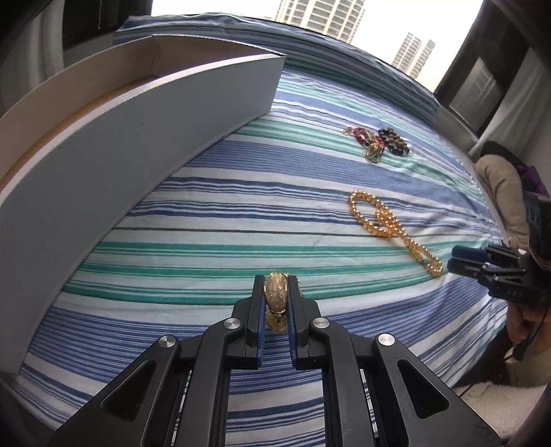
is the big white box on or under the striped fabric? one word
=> On
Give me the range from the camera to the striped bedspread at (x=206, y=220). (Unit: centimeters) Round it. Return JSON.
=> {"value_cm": 17}
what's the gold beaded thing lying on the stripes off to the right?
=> It looks like a string of gold beads, like a necklace.
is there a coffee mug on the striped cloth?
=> No, there's no mug on the cloth.
